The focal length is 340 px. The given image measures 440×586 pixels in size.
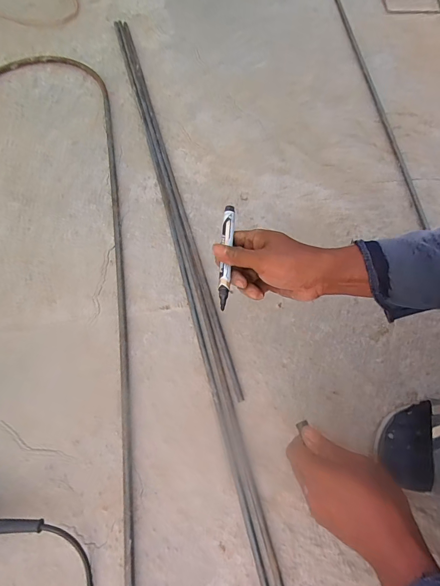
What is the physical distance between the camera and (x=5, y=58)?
2.653ft

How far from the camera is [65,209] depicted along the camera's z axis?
2.044 feet

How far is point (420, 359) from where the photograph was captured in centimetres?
52.3

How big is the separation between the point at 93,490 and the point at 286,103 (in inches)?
31.40

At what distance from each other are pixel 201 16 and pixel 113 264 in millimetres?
698

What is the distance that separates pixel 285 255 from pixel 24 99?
2.348 ft

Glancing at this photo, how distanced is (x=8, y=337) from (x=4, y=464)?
0.18m

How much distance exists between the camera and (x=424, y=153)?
2.276 feet

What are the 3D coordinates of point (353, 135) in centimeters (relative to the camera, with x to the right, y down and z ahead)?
(27.5, -32.4, 70.7)

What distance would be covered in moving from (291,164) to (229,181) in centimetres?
12.6

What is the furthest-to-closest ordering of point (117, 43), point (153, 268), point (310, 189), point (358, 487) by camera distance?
point (117, 43), point (310, 189), point (153, 268), point (358, 487)

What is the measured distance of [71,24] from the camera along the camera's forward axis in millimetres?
847

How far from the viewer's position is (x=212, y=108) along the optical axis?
73.4 cm

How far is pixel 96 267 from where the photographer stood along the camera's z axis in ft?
1.89

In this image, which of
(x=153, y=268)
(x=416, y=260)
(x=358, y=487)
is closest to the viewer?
(x=358, y=487)

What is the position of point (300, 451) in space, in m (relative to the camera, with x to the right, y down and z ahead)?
(0.087, 0.172, 0.373)

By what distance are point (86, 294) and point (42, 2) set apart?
840 millimetres

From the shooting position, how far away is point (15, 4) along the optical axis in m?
0.87

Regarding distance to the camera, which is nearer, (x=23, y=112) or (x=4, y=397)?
(x=4, y=397)

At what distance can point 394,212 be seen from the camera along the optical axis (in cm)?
63.1

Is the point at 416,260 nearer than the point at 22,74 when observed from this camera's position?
Yes

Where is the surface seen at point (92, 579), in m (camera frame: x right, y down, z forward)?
(-0.153, 0.342, 0.411)
